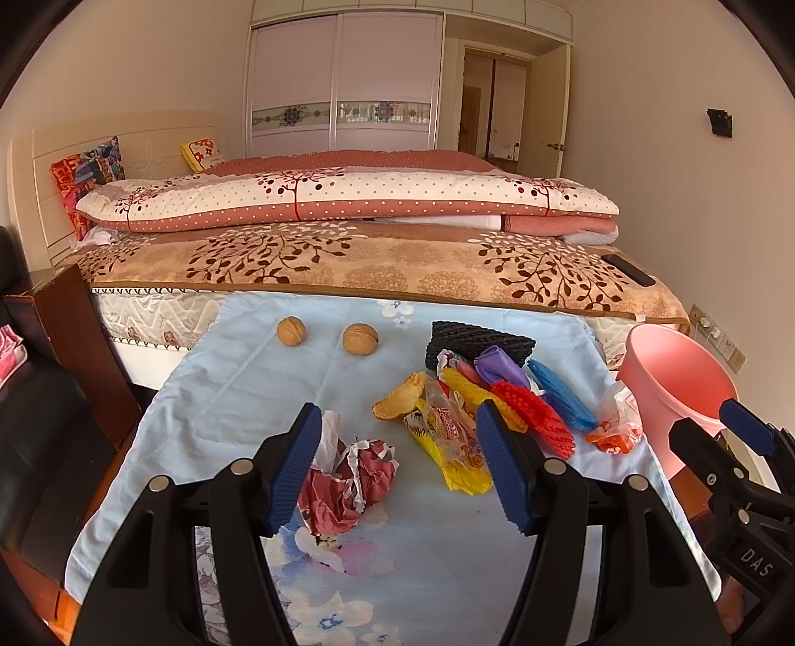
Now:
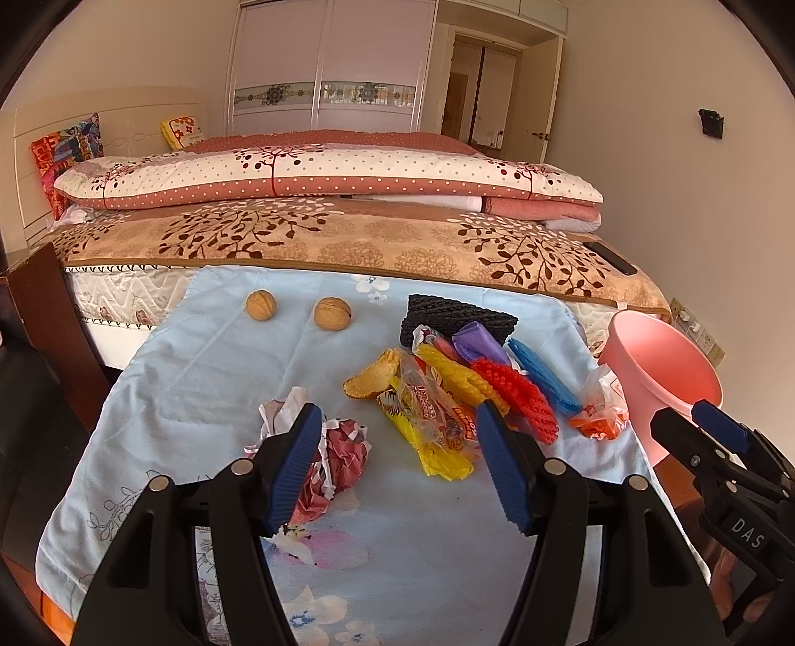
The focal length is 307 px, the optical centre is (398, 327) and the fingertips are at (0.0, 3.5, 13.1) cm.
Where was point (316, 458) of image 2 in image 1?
[347, 475]
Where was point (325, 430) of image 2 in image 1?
[355, 449]
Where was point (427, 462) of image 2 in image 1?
[450, 478]
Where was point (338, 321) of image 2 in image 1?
[366, 346]
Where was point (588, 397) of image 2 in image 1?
[604, 413]
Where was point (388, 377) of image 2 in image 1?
[414, 400]
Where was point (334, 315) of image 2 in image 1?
[362, 341]
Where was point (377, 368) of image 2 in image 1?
[403, 392]
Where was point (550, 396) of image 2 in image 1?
[566, 414]
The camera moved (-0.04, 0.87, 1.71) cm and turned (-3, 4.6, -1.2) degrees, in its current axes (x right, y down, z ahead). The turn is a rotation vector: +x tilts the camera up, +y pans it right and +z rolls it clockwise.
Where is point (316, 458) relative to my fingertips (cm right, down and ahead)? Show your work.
Match in image 1: (347, 475)
Lens distortion: small
Corrected for the turn = (347, 475) rotated by (3, -4.6, 1.2) degrees = (320, 457)
Disparity in x = 320 - 316 = 4 px, too small to triangulate
Estimated depth ≈ 17.0 cm
Right of the camera ≈ -5.0 cm
Down from the camera ≈ 8.0 cm
From the fingertips = (right, down, depth) - fingertips = (-5.0, 8.0, 17.0) - (0.0, 3.5, 13.1) = (-5.0, 4.5, 3.9) cm
Between the fingers? no
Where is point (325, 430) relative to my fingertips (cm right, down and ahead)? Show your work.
Match in image 1: (355, 449)
Lens distortion: small
Corrected for the turn = (355, 449) rotated by (3, -4.6, 1.2) degrees = (328, 431)
Disparity in x = 328 - 325 = 3 px, too small to triangulate
Estimated depth ≈ 17.5 cm
Right of the camera ≈ -4.5 cm
Down from the camera ≈ 6.2 cm
From the fingertips = (right, down, depth) - fingertips = (-4.5, 6.2, 17.5) - (0.0, 3.5, 13.1) = (-4.5, 2.7, 4.4) cm
Between the fingers? no
